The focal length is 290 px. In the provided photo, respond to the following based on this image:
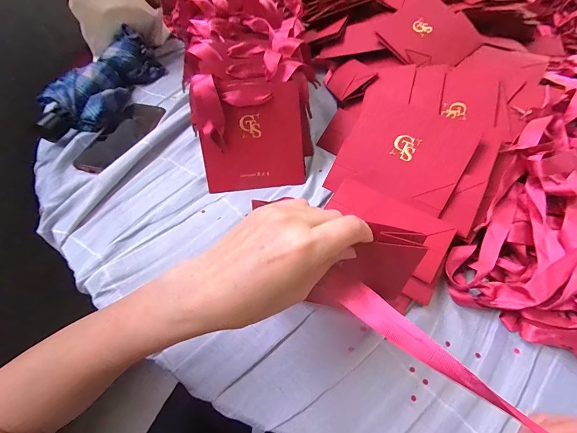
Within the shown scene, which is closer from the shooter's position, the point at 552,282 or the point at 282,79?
the point at 552,282

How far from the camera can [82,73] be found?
1.586ft

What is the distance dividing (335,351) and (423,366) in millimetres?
88

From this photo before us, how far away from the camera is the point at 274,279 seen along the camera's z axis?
0.164 meters

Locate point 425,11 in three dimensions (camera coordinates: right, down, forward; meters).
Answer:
(0.241, -0.361, 0.505)

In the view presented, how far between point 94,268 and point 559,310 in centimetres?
51.2

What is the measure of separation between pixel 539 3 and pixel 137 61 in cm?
87.8

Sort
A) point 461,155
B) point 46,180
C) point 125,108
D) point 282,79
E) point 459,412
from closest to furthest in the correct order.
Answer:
point 459,412 < point 461,155 < point 282,79 < point 46,180 < point 125,108

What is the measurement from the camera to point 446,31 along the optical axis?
485 millimetres

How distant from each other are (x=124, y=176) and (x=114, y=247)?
0.119 metres

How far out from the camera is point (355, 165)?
0.360 metres

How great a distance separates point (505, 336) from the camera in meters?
0.302

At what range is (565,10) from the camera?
64.2 centimetres

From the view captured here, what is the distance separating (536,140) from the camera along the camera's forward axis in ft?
1.142

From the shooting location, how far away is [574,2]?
25.19 inches

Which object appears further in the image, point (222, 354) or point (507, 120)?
point (507, 120)

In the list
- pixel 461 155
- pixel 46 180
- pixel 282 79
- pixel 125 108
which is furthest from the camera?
pixel 125 108

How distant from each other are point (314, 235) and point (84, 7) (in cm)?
65.0

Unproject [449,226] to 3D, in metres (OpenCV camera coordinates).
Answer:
(0.178, 0.012, 0.317)

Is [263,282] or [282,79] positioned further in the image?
[282,79]

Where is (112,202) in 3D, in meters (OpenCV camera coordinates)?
(-0.249, -0.020, 0.406)

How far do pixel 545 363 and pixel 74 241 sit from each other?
0.554m

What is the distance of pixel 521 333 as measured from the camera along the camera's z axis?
29.6 cm
